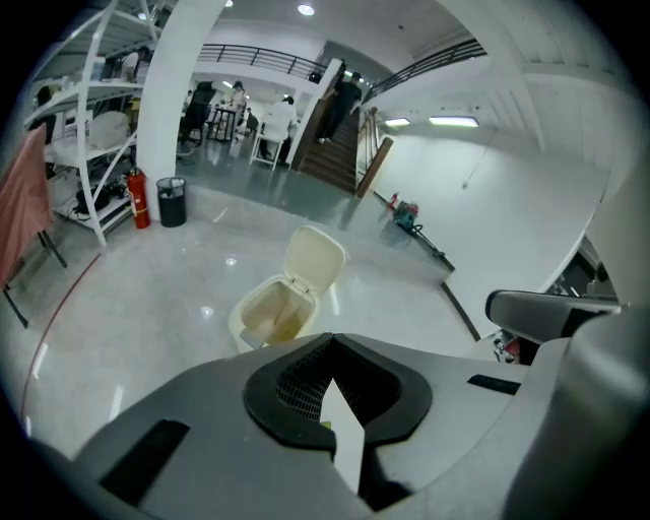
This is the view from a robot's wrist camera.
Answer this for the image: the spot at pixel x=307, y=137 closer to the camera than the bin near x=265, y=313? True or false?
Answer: False.
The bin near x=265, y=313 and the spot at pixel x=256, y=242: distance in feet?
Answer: 2.3 feet.
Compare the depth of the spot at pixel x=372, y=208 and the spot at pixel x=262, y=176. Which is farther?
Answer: The spot at pixel x=372, y=208.
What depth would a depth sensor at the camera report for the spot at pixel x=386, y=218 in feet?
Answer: 8.3 feet.
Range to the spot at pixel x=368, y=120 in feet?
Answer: 11.1 feet.
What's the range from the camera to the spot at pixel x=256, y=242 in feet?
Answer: 3.9 feet.
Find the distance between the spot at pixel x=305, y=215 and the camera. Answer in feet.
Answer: 4.1 feet.
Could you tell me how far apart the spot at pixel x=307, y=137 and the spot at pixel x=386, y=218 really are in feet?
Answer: 6.3 feet.
